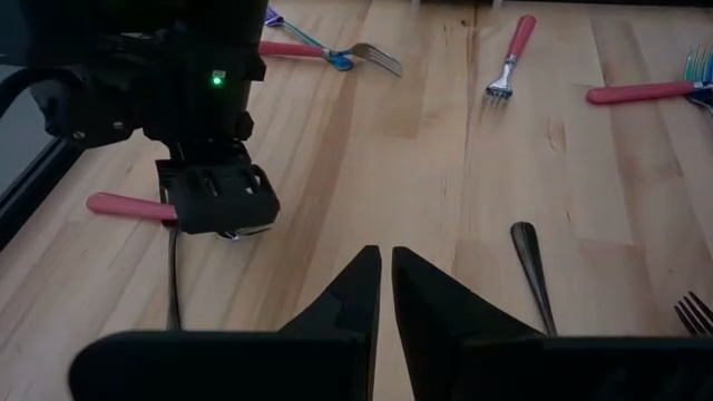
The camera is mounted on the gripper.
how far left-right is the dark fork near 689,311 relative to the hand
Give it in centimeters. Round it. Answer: 21 to the right
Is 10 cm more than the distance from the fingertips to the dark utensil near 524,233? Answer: No
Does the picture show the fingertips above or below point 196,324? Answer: Above
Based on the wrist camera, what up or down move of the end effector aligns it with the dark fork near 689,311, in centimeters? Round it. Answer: 10 down
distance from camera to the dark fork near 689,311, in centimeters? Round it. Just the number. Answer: 24
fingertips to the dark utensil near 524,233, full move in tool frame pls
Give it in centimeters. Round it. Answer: 12 to the right; 6 down; 17 forward
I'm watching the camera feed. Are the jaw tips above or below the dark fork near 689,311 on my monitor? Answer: Above
